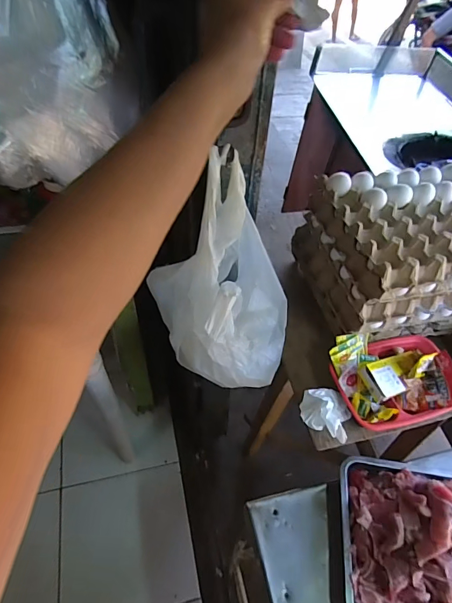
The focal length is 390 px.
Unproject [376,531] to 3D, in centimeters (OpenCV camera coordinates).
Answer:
(24.2, 36.8, 61.8)

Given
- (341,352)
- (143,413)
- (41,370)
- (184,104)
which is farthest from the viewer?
(143,413)

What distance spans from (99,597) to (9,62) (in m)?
1.32

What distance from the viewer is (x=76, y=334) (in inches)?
9.33

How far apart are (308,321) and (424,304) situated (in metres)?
0.21

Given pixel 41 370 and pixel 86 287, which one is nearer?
pixel 41 370

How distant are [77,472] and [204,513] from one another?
0.44m

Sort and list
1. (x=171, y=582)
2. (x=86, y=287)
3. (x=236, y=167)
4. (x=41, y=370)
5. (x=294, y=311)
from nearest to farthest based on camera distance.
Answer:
(x=41, y=370) → (x=86, y=287) → (x=236, y=167) → (x=294, y=311) → (x=171, y=582)

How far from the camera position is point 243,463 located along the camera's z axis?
55.95 inches

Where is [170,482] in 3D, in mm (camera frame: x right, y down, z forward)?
(-188, 609, 1302)

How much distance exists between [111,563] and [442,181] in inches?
52.58

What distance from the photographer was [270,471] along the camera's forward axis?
141.3 centimetres

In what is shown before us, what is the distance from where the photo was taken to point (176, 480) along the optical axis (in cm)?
130.4

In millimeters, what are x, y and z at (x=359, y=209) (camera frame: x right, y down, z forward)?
(237, -164, 685)

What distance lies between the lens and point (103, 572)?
1.15 m

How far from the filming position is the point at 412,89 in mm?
1821

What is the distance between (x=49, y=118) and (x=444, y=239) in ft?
2.02

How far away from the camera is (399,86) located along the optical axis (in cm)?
182.1

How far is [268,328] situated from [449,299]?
0.32m

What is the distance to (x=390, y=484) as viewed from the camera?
68.1 centimetres

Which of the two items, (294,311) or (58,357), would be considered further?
(294,311)

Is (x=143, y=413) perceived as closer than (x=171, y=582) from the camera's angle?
No

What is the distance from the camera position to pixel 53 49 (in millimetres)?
436
